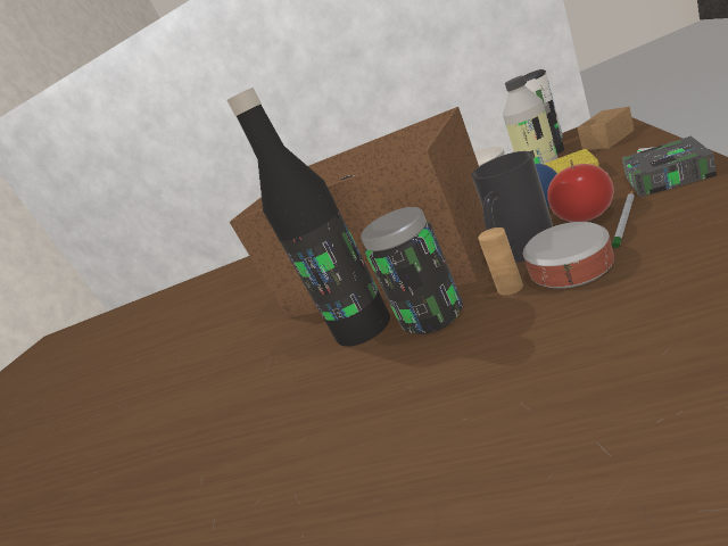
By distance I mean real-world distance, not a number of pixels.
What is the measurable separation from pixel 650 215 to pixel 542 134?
280 mm

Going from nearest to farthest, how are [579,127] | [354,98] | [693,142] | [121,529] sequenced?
1. [121,529]
2. [693,142]
3. [579,127]
4. [354,98]

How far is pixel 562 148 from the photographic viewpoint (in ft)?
2.645

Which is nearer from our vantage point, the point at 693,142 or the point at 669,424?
the point at 669,424

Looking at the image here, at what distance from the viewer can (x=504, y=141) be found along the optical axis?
115.4cm

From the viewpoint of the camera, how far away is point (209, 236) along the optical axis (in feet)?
4.545

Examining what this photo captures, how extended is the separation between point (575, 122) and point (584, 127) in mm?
422

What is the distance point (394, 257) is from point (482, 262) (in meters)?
0.180

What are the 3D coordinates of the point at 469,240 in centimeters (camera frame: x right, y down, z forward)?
(12.8, -4.0, 55.4)

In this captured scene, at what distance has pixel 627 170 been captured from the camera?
59.0 centimetres

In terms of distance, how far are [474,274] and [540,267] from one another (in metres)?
0.095

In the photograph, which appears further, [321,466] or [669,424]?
[321,466]

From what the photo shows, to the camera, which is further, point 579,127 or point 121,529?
point 579,127

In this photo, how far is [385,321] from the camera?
21.63 inches

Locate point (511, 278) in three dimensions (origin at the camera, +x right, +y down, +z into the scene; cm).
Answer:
(15.8, 0.5, 48.8)

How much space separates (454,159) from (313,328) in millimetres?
292

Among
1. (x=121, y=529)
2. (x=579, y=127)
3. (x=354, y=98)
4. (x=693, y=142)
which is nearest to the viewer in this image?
(x=121, y=529)

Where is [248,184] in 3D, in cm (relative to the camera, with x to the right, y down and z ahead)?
(-32.8, -25.1, 129.3)

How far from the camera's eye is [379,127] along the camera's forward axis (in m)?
1.176

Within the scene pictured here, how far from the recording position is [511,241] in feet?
1.748

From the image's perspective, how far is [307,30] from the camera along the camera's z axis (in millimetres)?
1090

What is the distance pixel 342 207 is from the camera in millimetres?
557

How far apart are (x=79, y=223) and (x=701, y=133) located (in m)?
2.708
